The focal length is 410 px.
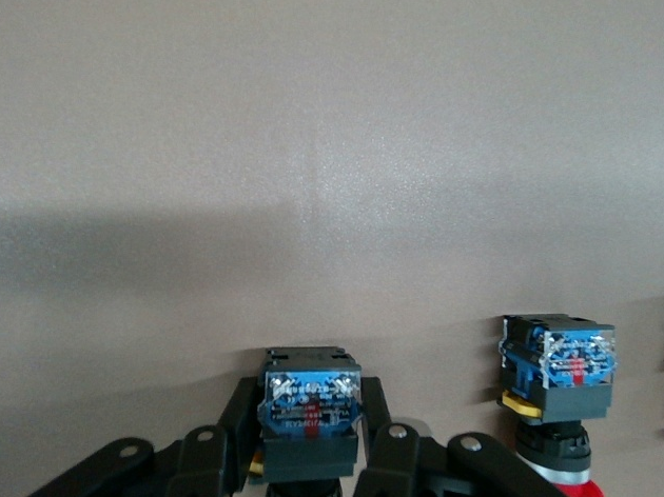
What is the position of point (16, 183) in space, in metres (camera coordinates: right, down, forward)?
(-0.110, -0.023, 0.142)

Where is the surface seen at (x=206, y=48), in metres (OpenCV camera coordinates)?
(-0.047, -0.074, 0.151)

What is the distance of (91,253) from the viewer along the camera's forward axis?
14.8cm

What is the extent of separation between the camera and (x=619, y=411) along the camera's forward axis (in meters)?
0.202

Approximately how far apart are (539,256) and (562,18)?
0.348 feet

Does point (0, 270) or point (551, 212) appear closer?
point (0, 270)

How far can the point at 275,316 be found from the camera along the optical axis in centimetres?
16.4

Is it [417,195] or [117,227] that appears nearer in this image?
[117,227]

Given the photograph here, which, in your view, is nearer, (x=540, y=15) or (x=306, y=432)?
(x=306, y=432)

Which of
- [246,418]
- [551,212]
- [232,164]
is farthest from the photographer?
[551,212]

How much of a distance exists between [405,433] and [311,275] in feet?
0.235

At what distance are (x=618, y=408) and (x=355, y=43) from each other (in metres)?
0.215

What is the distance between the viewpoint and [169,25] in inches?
5.80

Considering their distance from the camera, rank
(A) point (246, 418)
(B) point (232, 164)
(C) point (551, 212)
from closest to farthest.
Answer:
(A) point (246, 418)
(B) point (232, 164)
(C) point (551, 212)

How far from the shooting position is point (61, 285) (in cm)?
14.7

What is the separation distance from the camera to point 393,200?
16.9cm

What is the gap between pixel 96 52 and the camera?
144 millimetres

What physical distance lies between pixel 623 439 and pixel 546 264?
104 millimetres

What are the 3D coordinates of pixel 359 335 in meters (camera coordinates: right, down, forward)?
(0.012, 0.037, 0.171)

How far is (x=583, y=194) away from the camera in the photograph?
187mm

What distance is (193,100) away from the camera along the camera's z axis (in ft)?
0.496

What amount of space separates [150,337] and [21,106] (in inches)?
3.62
